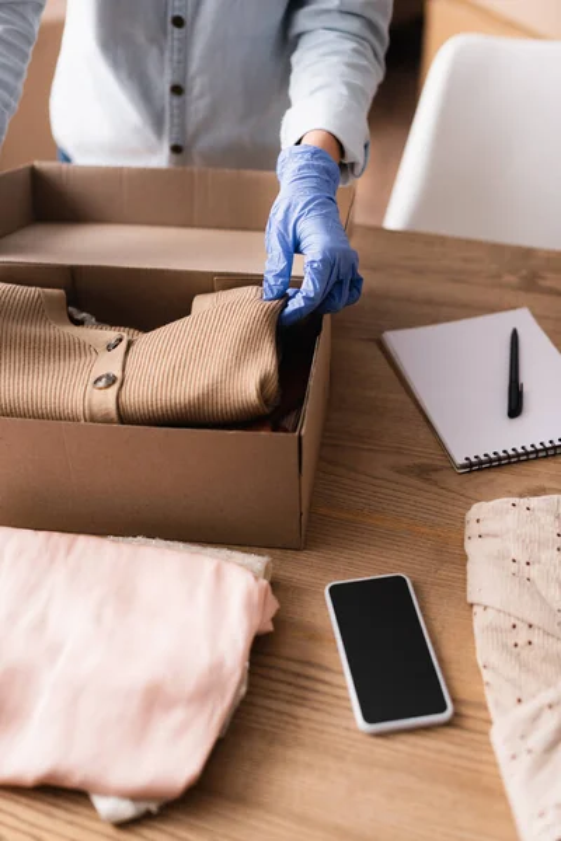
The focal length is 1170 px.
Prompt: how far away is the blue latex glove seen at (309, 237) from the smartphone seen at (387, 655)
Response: 434 mm

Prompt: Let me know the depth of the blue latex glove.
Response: 1144 mm

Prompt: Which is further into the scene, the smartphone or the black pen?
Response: the black pen

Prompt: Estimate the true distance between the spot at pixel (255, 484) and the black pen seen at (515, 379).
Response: 337 mm

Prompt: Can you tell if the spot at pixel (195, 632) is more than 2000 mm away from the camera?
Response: no

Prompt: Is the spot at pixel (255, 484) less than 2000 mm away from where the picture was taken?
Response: yes

